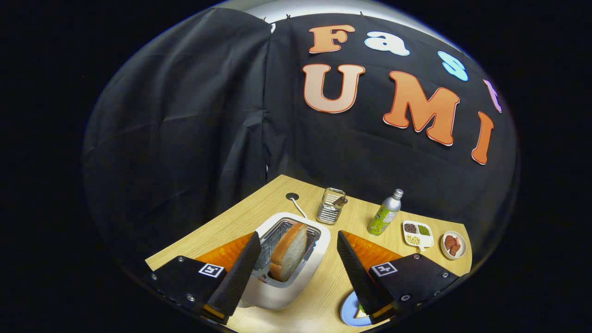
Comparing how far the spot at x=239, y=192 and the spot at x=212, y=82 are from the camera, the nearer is the spot at x=212, y=82.
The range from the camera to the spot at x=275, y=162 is 968 mm.
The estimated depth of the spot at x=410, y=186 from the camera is 578 mm.
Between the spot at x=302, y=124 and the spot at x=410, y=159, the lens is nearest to the spot at x=410, y=159.
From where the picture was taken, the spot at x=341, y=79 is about 572 mm away.
